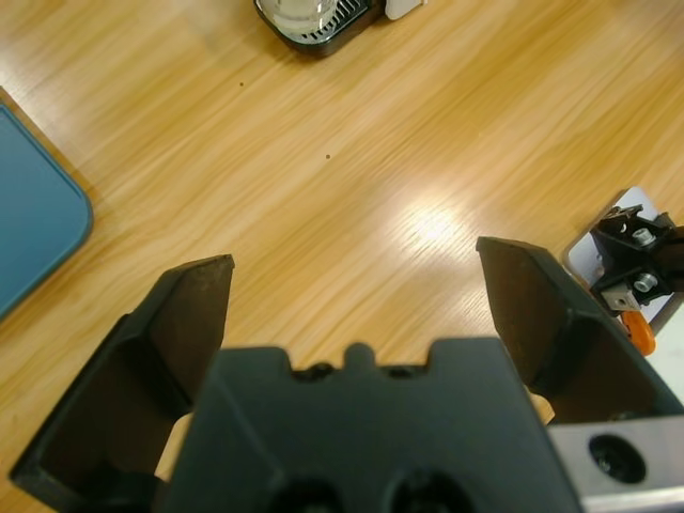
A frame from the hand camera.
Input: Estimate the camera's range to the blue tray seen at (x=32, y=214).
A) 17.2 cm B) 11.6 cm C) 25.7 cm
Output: C
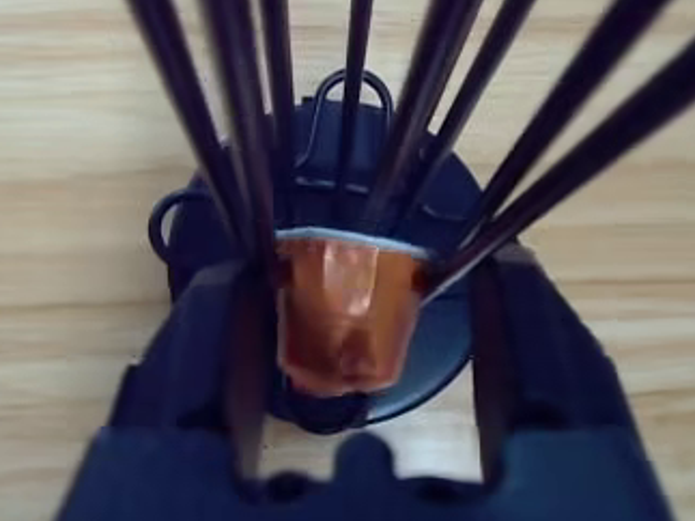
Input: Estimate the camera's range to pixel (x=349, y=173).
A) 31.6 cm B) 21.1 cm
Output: B
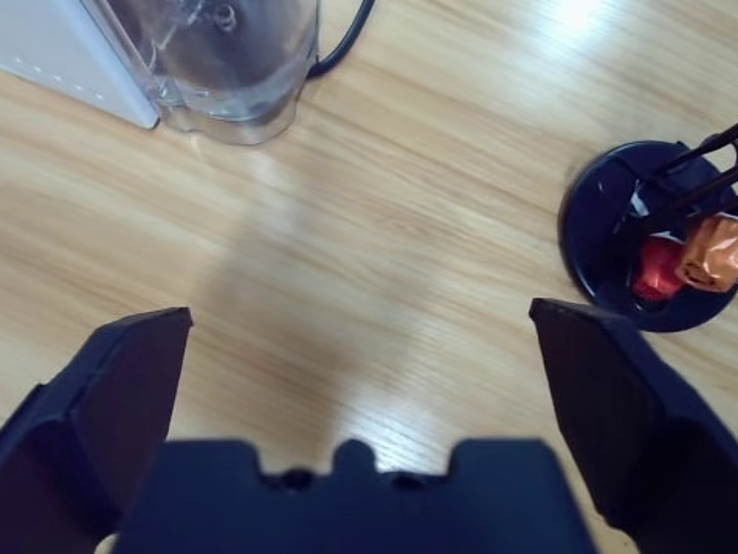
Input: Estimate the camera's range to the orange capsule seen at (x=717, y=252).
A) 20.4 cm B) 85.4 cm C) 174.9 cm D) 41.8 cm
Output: A
